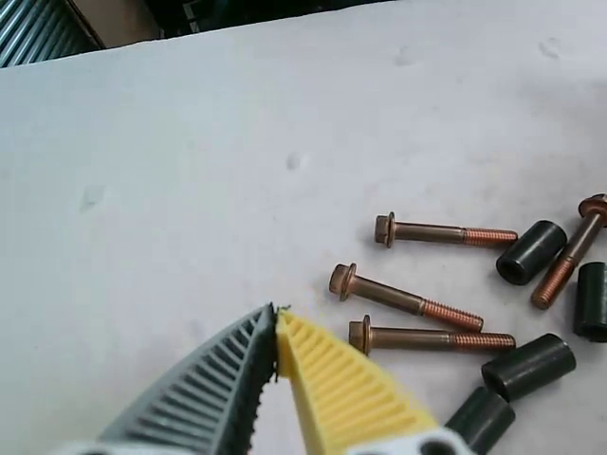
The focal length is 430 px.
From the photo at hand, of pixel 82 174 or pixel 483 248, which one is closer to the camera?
pixel 483 248

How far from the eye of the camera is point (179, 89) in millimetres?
355

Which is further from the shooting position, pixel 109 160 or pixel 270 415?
pixel 109 160

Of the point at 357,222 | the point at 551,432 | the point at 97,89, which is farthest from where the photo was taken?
the point at 97,89

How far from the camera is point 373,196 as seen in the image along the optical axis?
260 millimetres

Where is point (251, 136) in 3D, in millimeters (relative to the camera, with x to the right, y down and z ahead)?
(-38, -67, 305)

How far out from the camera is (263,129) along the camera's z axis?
0.31m

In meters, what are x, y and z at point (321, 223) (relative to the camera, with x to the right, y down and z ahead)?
(0.009, -0.004, 0.254)

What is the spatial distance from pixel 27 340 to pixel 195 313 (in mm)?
101

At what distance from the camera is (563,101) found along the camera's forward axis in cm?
27.5

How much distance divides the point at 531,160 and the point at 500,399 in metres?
0.15

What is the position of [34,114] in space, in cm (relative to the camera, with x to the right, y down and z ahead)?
(-23.7, -10.2, 37.5)

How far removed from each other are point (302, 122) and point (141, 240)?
0.14 m

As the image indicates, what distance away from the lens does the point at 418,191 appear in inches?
10.07

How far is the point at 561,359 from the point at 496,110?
0.557ft

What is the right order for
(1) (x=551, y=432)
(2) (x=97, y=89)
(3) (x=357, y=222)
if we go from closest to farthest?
(1) (x=551, y=432)
(3) (x=357, y=222)
(2) (x=97, y=89)

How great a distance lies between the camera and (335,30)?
1.206 ft

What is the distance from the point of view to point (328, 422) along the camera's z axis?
3.44 inches

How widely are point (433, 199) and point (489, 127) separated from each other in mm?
68

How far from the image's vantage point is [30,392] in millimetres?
225

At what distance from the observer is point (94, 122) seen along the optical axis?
35.0 cm

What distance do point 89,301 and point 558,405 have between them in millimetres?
244

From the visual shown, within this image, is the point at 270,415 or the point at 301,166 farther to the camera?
the point at 301,166
